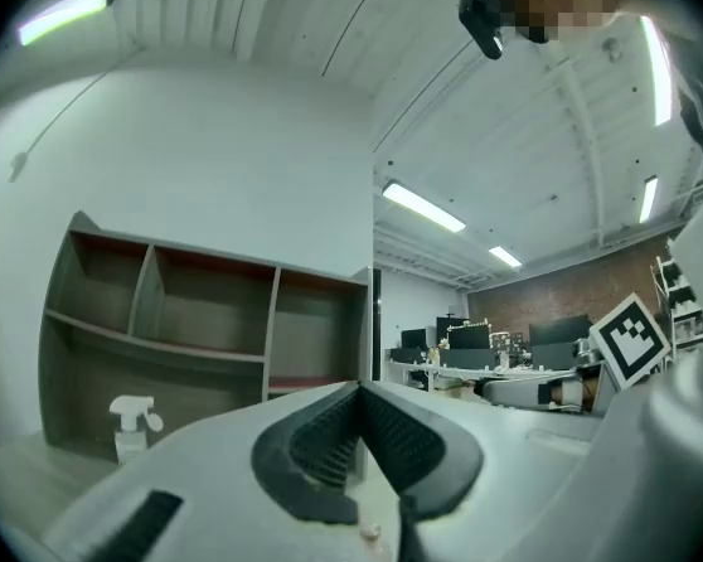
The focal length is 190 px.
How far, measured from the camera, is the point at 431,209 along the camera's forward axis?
162.0 cm

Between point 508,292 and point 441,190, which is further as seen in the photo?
point 508,292

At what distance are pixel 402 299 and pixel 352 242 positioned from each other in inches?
131.83

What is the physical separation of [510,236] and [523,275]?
1.611m

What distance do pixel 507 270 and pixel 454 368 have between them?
127.63 inches

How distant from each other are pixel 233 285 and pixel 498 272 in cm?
532.9

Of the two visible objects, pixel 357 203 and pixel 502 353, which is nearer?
pixel 357 203

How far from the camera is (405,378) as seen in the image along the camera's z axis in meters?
3.349

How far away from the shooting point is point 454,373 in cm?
215.7

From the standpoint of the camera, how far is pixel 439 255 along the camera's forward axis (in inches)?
132.95

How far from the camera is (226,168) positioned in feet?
1.570

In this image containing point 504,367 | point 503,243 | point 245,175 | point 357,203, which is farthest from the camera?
point 503,243

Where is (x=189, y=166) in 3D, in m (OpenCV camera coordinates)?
(-0.474, -0.346, 0.418)

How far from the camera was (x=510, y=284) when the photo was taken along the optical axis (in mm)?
3798

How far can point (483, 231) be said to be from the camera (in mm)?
2670

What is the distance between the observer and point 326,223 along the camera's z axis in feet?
2.037

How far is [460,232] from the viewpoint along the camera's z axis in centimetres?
257.2

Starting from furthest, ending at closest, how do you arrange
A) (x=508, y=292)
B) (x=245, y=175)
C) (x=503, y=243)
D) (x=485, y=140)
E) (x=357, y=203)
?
(x=508, y=292) > (x=503, y=243) > (x=485, y=140) > (x=357, y=203) > (x=245, y=175)

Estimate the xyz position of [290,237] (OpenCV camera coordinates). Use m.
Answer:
(-0.179, -0.130, 0.542)

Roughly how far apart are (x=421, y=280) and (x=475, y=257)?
125.6 cm

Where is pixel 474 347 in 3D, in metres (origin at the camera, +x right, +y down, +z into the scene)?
(1.576, 0.828, 2.106)

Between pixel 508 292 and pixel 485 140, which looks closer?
pixel 485 140

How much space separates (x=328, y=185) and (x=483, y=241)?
3.247m
